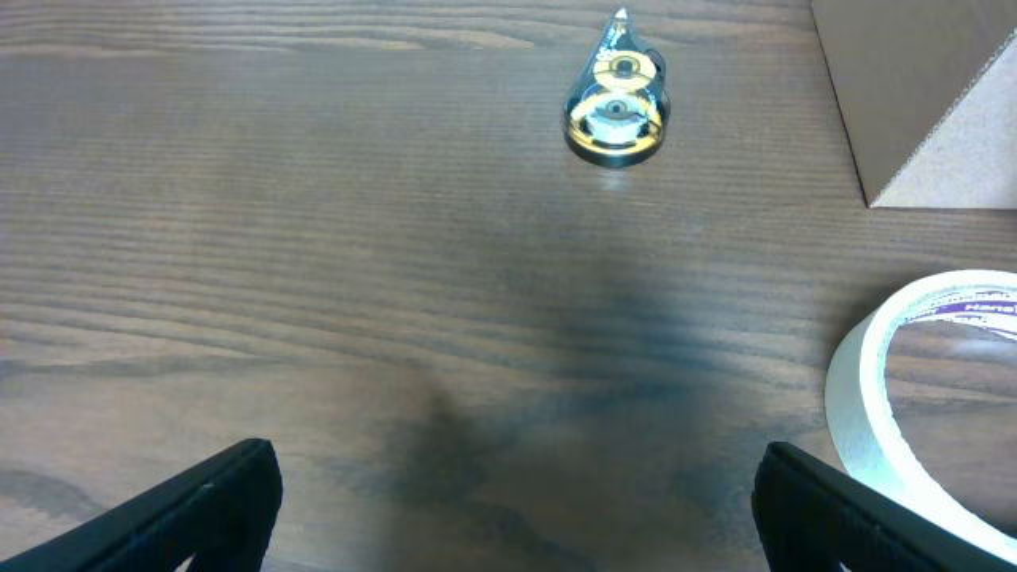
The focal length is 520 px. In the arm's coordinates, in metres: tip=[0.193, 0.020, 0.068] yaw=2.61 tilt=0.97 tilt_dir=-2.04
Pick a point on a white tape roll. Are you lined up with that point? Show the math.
White tape roll: pixel (965, 296)
Where the gripper would land if lowered straight down: (531, 513)
Error right in the picture ≈ 0.144 m
Error up in the picture ≈ 0.064 m
Picture right, in the arm's axes = (cos(yaw), sin(yaw)) = (cos(2.61), sin(2.61)) = (-0.862, 0.507)
Picture up, in the arm's axes = (-sin(yaw), cos(yaw)) = (-0.507, -0.862)
Move = error right × picture right + error up × picture up = 0.144 × (-0.862, 0.507) + 0.064 × (-0.507, -0.862) = (-0.157, 0.018) m
New position = tip + move = (0.193, 0.020) + (-0.157, 0.018) = (0.036, 0.038) m
Distance to move = √((-0.157)² + 0.018²) = 0.158 m
Lined up (within 0.02 m)? 0.158 ≥ 0.02, so no
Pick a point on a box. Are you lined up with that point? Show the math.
Box: pixel (919, 53)
Where the gripper would land if lowered straight down: (531, 513)
Error right in the picture ≈ 0.134 m
Error up in the picture ≈ 0.137 m
Picture right, in the arm's axes = (cos(yaw), sin(yaw)) = (cos(2.61), sin(2.61)) = (-0.862, 0.507)
Picture up, in the arm's axes = (-sin(yaw), cos(yaw)) = (-0.507, -0.862)
Move = error right × picture right + error up × picture up = 0.134 × (-0.862, 0.507) + 0.137 × (-0.507, -0.862) = (-0.185, -0.050) m
New position = tip + move = (0.193, 0.020) + (-0.185, -0.050) = (0.008, -0.030) m
Distance to move = √((-0.185)² + (-0.050)²) = 0.192 m
Lined up (within 0.02 m)? 0.192 ≥ 0.02, so no
